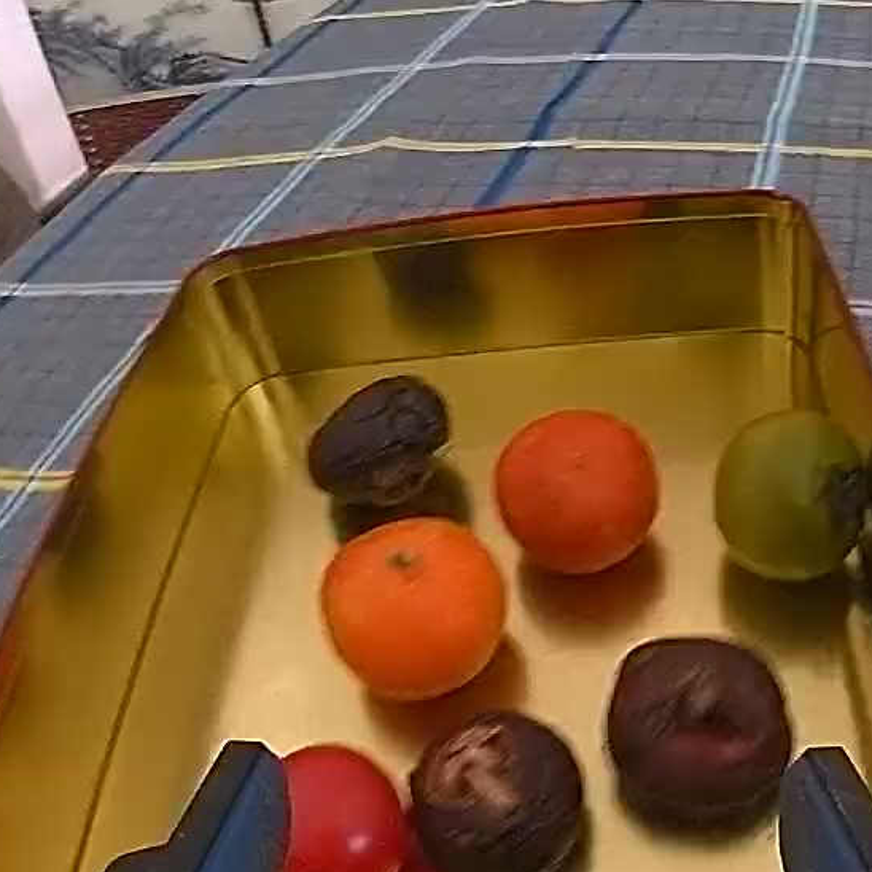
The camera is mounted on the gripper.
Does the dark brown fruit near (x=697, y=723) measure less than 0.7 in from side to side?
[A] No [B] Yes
[A] No
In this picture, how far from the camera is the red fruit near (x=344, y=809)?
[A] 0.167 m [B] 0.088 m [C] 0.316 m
[A] 0.167 m
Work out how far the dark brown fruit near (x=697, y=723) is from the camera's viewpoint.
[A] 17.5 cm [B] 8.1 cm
[A] 17.5 cm
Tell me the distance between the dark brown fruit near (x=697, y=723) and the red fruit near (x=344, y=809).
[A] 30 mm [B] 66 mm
[B] 66 mm
